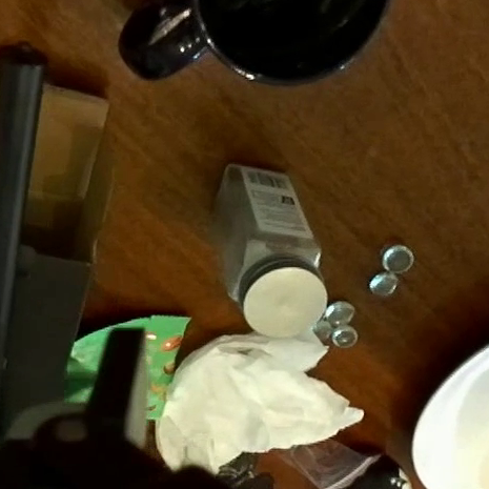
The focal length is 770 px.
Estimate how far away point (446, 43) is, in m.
0.425
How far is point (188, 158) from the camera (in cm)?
44.7
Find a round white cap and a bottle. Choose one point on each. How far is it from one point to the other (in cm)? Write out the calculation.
Round white cap: at (285, 300), depth ~ 37.8 cm
Bottle: at (266, 239), depth ~ 38.7 cm
Gap in the image plane ~ 3.2 cm
Depth gap = 38.7 - 37.8 = 0.9 cm
Total distance = sqrt(gap in the image plane**2 + depth gap**2) = sqrt(3.2**2 + 0.9**2) = 3.3 cm
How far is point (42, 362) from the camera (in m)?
0.435
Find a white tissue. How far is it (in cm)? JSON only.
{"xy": [247, 405], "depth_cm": 53.2}
